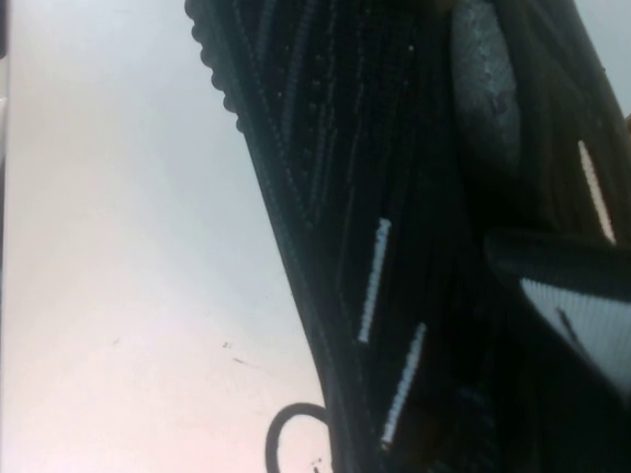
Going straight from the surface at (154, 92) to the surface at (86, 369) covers 17.2 centimetres.
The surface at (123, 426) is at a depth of 36.4 centimetres.
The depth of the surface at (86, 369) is 37.1 centimetres.
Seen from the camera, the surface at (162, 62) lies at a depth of 41.8 centimetres.
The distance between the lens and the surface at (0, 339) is 38.4 centimetres.
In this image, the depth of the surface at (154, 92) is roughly 41.3 centimetres.
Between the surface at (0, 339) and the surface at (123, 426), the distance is 9.1 centimetres.
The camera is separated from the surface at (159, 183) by 39.8 centimetres.
